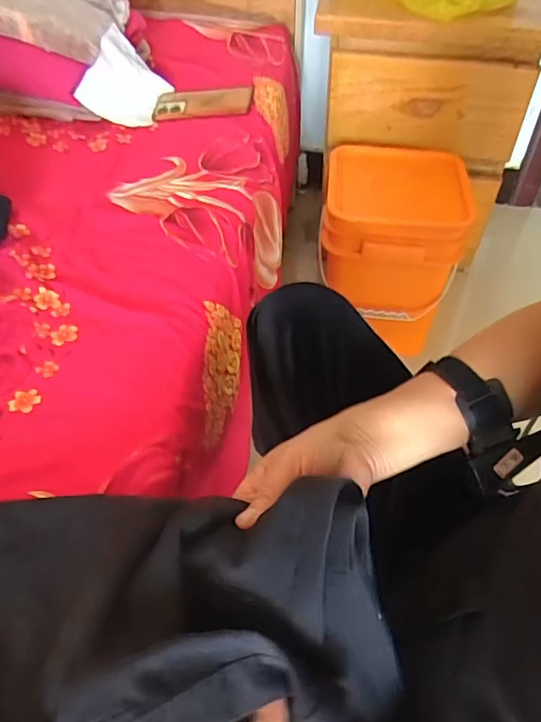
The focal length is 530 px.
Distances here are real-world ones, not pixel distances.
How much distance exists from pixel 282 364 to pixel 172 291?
7.37 inches

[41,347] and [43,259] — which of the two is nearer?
[41,347]

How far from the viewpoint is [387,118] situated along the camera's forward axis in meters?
0.978

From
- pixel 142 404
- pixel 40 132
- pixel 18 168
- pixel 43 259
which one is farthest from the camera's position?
pixel 40 132

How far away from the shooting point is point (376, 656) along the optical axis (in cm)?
30.8

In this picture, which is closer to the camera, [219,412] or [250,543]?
[250,543]

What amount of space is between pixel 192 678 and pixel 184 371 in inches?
12.78

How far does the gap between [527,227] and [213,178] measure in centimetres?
96.7

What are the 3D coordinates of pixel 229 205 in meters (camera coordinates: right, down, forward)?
(-0.051, -0.203, 0.743)

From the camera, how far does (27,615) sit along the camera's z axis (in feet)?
1.142

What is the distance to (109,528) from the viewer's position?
34.1 cm

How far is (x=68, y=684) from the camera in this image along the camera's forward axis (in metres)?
0.264

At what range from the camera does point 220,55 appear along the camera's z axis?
104.9 centimetres

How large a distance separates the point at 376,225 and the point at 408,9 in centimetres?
36.1

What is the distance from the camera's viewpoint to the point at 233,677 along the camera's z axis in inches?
11.31

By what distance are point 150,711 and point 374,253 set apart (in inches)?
29.46

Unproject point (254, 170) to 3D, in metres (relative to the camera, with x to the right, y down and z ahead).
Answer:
(-0.020, -0.272, 0.807)

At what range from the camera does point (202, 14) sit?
1134mm

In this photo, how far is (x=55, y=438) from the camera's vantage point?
50.5 cm

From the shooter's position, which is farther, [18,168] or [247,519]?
[18,168]

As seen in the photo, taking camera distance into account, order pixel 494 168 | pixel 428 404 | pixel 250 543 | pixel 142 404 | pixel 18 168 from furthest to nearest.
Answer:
pixel 494 168 → pixel 18 168 → pixel 142 404 → pixel 428 404 → pixel 250 543

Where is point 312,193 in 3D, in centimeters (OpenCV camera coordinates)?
(11.3, -42.3, 140.8)

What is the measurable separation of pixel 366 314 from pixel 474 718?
0.733 metres
